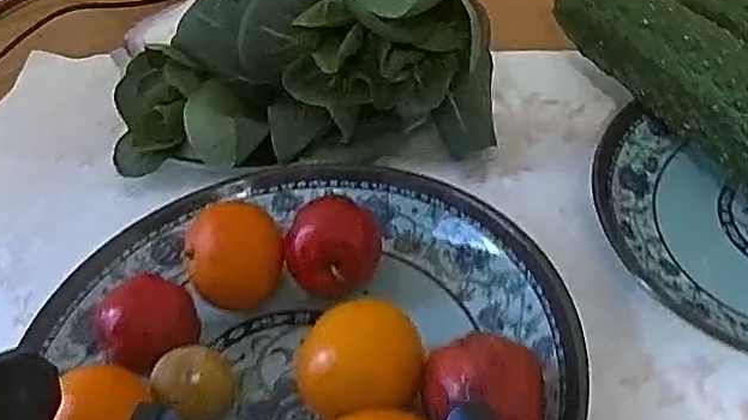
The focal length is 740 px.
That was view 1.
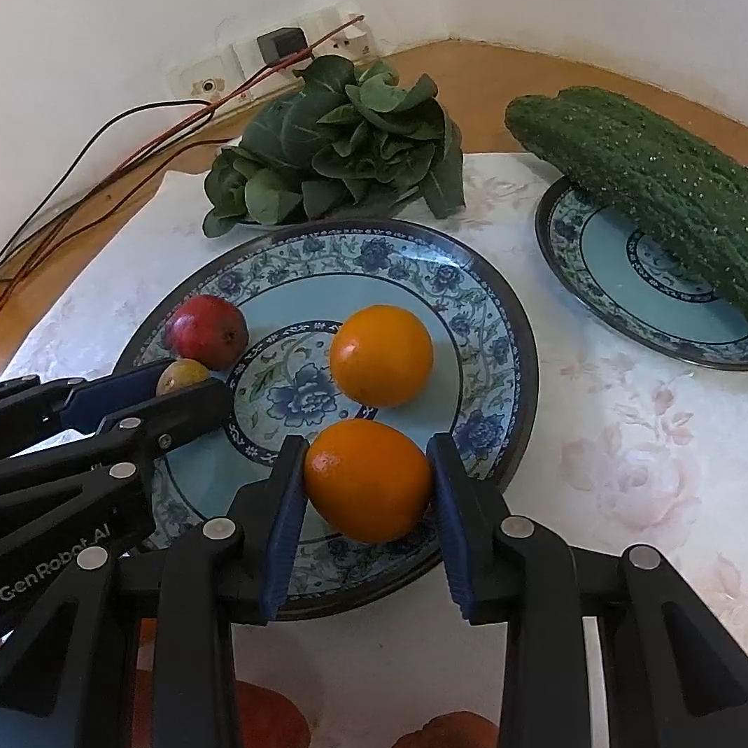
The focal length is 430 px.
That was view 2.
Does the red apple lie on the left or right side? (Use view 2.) left
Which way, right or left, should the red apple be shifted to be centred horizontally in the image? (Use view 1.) left
